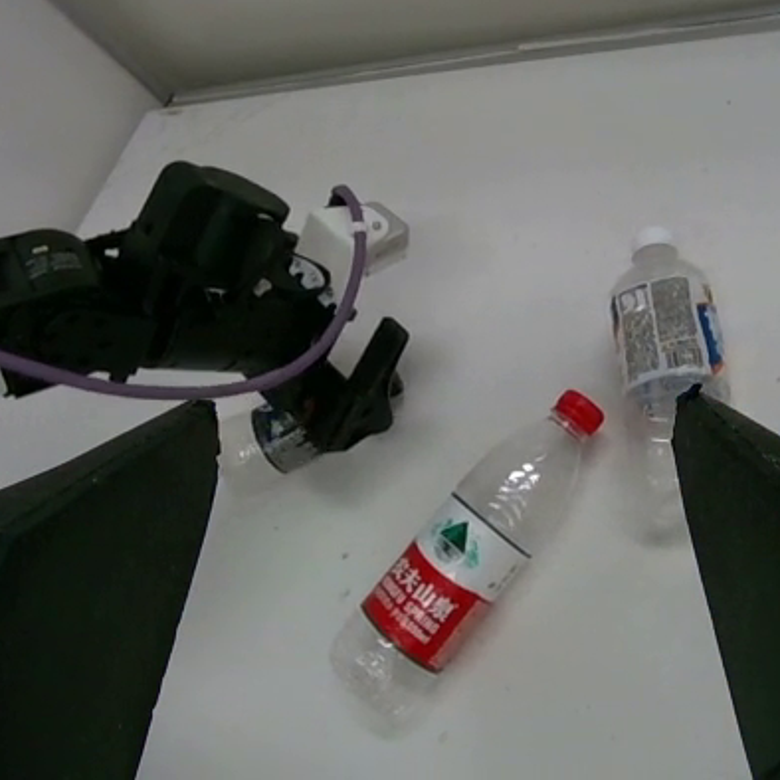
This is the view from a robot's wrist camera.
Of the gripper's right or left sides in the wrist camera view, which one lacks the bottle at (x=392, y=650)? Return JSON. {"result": "right"}
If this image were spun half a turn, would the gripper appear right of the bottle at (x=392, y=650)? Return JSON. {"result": "no"}
